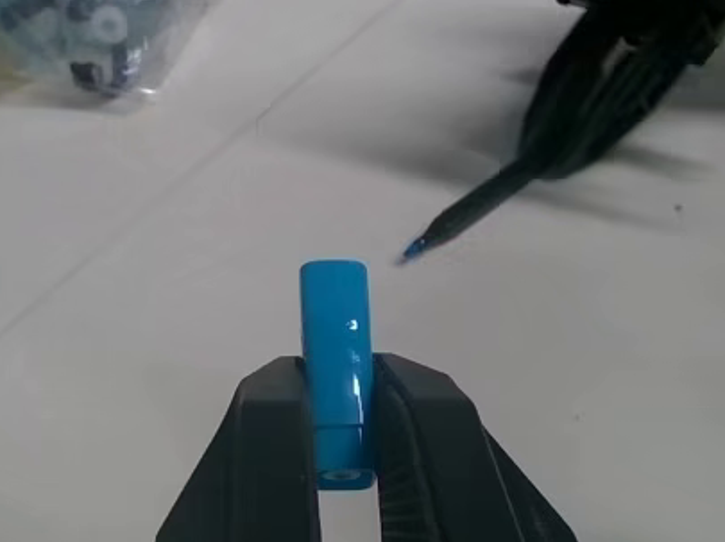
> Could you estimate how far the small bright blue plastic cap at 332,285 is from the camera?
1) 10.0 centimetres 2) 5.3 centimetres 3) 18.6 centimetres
1
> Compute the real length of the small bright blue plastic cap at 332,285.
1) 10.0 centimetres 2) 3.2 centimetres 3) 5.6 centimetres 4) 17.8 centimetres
2
